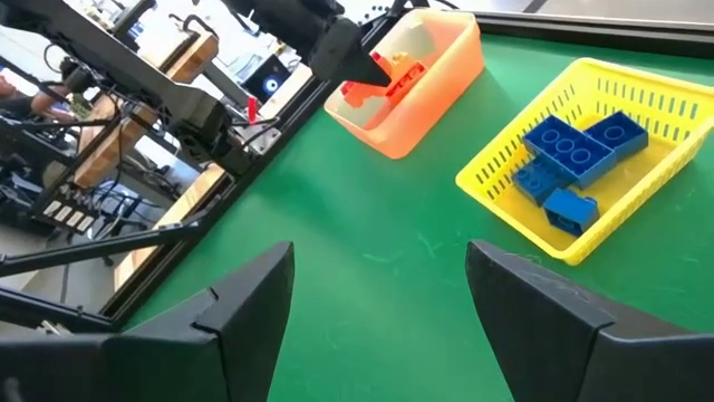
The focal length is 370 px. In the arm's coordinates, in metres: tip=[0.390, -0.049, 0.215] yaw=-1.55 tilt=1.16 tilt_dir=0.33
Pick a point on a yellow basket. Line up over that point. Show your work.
Yellow basket: pixel (598, 88)
Where the gripper would land: (553, 399)
Error right in the picture ≈ 0.119 m
Error up in the picture ≈ 0.218 m
Picture right, in the arm's axes = (cos(yaw), sin(yaw)) = (cos(-1.55), sin(-1.55)) = (0.021, -1.000)
Picture up, in the arm's axes = (-sin(yaw), cos(yaw)) = (1.000, 0.021)
Move = error right × picture right + error up × picture up = 0.119 × (0.021, -1.000) + 0.218 × (1.000, 0.021) = (0.220, -0.114) m
Target = tip + move = (0.390, -0.049) + (0.220, -0.114) = (0.610, -0.163) m
Distance to move = √(0.220² + (-0.114)²) = 0.248 m
Lined up before the move (within 0.02 m)? 0.248 ≥ 0.02, so no
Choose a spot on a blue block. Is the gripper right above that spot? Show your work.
Blue block: pixel (584, 160)
Where the gripper would land: (553, 399)
Error right in the picture ≈ 0.081 m
Error up in the picture ≈ 0.149 m
Picture right, in the arm's axes = (cos(yaw), sin(yaw)) = (cos(-1.55), sin(-1.55)) = (0.021, -1.000)
Picture up, in the arm's axes = (-sin(yaw), cos(yaw)) = (1.000, 0.021)
Move = error right × picture right + error up × picture up = 0.081 × (0.021, -1.000) + 0.149 × (1.000, 0.021) = (0.151, -0.078) m
Target = tip + move = (0.390, -0.049) + (0.151, -0.078) = (0.541, -0.127) m
Distance to move = √(0.151² + (-0.078)²) = 0.170 m
Lined up (within 0.02 m)? 0.170 ≥ 0.02, so no
